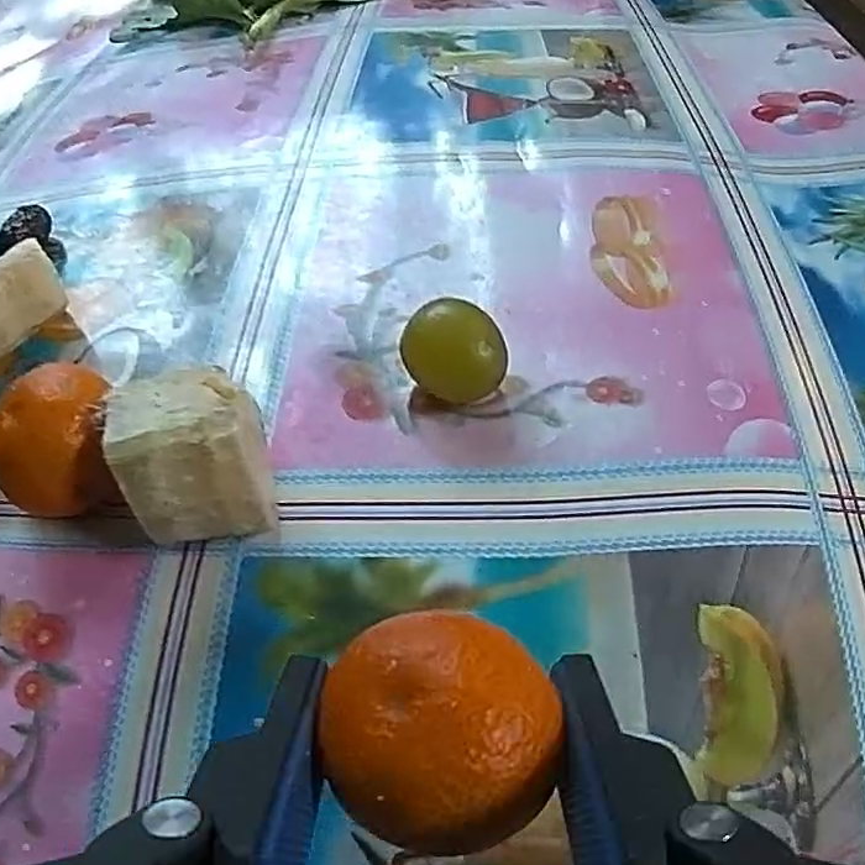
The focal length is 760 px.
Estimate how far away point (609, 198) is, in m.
0.229
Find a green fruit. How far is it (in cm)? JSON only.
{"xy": [454, 351], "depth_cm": 17.1}
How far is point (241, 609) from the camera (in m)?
0.155
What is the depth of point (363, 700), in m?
0.096
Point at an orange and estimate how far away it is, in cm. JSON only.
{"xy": [440, 713], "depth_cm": 9.3}
